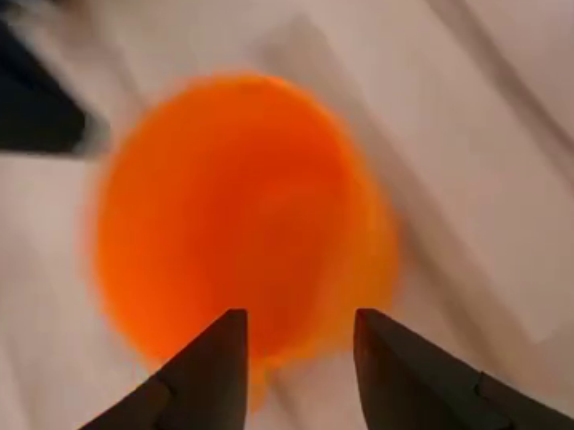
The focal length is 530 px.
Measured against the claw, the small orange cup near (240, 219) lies left.
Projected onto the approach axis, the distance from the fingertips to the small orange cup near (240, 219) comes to 10 cm.
